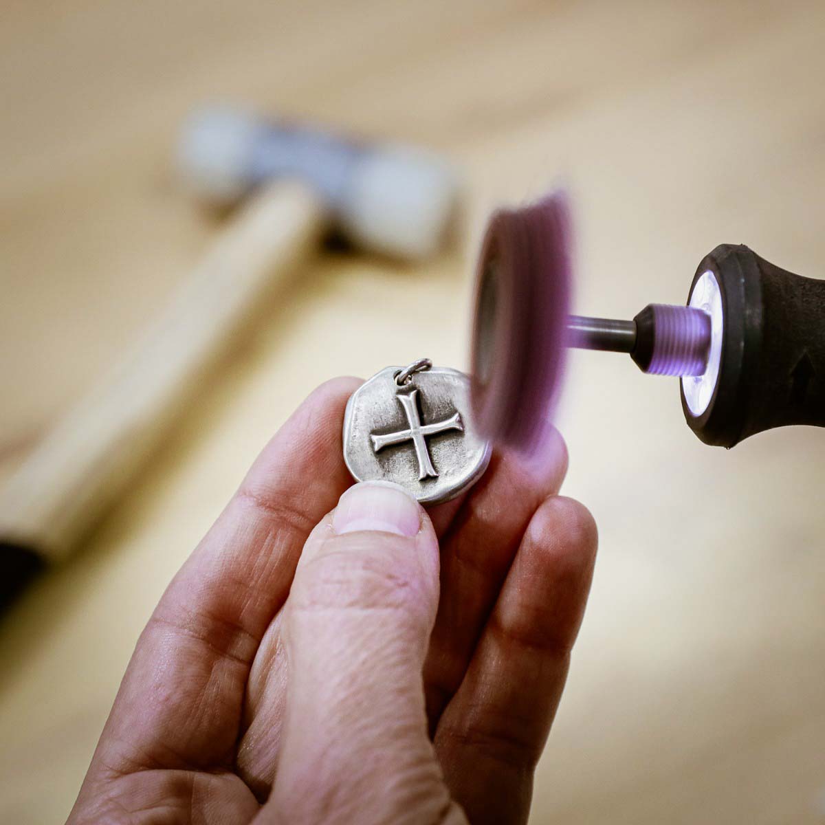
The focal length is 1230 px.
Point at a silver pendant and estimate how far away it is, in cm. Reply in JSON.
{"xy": [415, 432], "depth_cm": 23.3}
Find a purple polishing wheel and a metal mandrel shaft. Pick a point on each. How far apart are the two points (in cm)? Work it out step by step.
Purple polishing wheel: pixel (520, 321), depth ~ 19.3 cm
Metal mandrel shaft: pixel (649, 338), depth ~ 19.9 cm
Offset in the image plane ~ 2.1 cm
Depth offset = 19.9 - 19.3 = 0.6 cm
Straight-line distance = sqrt(offset in the image plane**2 + depth offset**2) = sqrt(2.1**2 + 0.6**2) = 2.2 cm
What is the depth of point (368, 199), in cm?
31.0
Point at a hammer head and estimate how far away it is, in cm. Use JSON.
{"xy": [334, 169], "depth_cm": 31.5}
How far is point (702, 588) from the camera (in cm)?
26.4
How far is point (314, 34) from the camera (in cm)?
37.6
